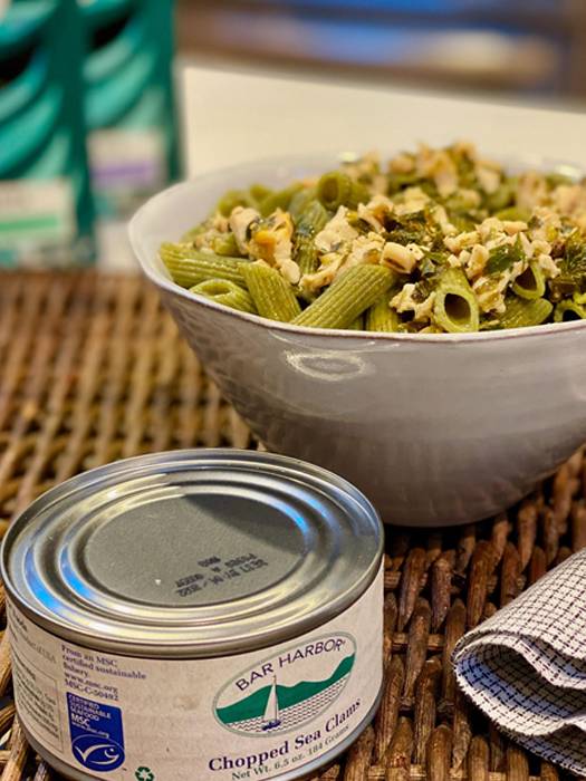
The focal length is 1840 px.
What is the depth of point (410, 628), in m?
0.580
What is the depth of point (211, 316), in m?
0.590
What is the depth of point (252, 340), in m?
0.582
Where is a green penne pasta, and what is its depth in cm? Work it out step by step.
Location: (347, 297)
Opposite edges: (298, 325), (390, 270)
Apparent span = sqrt((390 - 298)^2 + (325 - 270)^2) = 107 px
Actual span: about 3.4 cm
Distance from the camera = focal length * actual span / apparent span = 1840 * 3.4 / 107 = 58.5 cm
